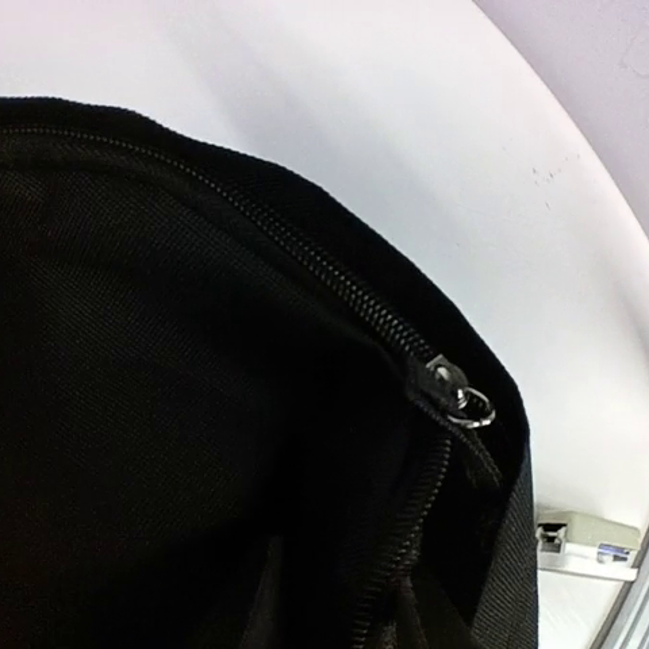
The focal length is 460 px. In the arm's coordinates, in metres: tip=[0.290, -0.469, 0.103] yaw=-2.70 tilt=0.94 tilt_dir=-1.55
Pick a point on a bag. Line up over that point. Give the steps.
Bag: pixel (207, 431)
Where the gripper would land: (224, 519)
Error right in the image ≈ -0.023 m
Error up in the image ≈ 0.029 m
Image right, in the arm's axes = (cos(yaw), sin(yaw)) = (cos(-2.70), sin(-2.70)) = (-0.904, -0.427)
Image up, in the arm's axes = (-sin(yaw), cos(yaw)) = (0.427, -0.904)
Move = error right × image right + error up × image up = -0.023 × (-0.904, -0.427) + 0.029 × (0.427, -0.904) = (0.033, -0.016) m
New position = tip + move = (0.290, -0.469) + (0.033, -0.016) = (0.323, -0.485) m
Length of the move = √(0.033² + (-0.016)²) = 0.037 m
Lined up before moving (within 0.02 m)? 0.037 ≥ 0.02, so no
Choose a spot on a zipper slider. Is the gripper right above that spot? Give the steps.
Zipper slider: pixel (468, 409)
Where the gripper would land: (224, 519)
Error right in the image ≈ 0.022 m
Error up in the image ≈ 0.030 m
Image right, in the arm's axes = (cos(yaw), sin(yaw)) = (cos(-2.70), sin(-2.70)) = (-0.904, -0.427)
Image up, in the arm's axes = (-sin(yaw), cos(yaw)) = (0.427, -0.904)
Move = error right × image right + error up × image up = 0.022 × (-0.904, -0.427) + 0.030 × (0.427, -0.904) = (-0.007, -0.037) m
New position = tip + move = (0.290, -0.469) + (-0.007, -0.037) = (0.283, -0.506) m
Length of the move = √((-0.007)² + (-0.037)²) = 0.038 m
Lined up (within 0.02 m)? 0.038 ≥ 0.02, so no
